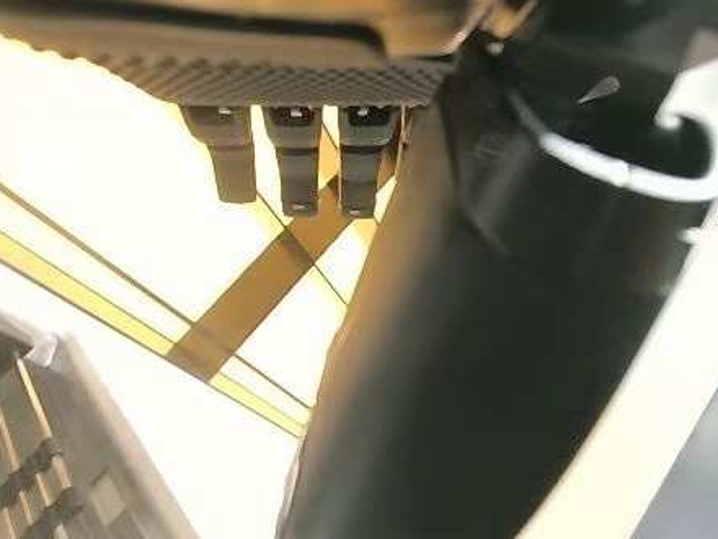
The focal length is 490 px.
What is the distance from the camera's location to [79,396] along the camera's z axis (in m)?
0.50

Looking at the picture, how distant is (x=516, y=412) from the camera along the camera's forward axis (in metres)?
0.06

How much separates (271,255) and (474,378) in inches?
36.53

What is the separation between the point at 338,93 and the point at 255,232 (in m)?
0.87

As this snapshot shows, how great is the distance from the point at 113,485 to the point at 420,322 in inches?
18.24

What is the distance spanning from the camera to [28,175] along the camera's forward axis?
61.7cm

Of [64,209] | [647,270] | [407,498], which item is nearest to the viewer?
[647,270]

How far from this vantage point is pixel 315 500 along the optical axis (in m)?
0.08

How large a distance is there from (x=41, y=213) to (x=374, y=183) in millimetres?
650

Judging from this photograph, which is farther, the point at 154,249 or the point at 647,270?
the point at 154,249

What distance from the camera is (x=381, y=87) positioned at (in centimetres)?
6.8

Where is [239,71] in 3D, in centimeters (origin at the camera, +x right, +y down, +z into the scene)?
(-1.6, -2.7, 6.6)

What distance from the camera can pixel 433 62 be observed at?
0.198 feet

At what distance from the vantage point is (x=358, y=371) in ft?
0.22

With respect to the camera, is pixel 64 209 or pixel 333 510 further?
pixel 64 209

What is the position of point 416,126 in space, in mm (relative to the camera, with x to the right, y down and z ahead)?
(7, -18, 61)

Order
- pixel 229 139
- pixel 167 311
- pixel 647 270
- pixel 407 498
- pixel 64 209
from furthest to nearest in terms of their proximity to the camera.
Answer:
pixel 167 311
pixel 64 209
pixel 229 139
pixel 407 498
pixel 647 270

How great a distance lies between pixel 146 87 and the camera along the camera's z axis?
0.231 feet

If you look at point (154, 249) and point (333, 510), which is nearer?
point (333, 510)

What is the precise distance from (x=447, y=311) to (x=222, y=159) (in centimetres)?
9.6

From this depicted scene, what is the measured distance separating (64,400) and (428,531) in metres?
0.53

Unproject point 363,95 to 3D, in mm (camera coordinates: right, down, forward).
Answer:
(1, -25, 71)

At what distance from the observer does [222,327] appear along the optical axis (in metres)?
0.95
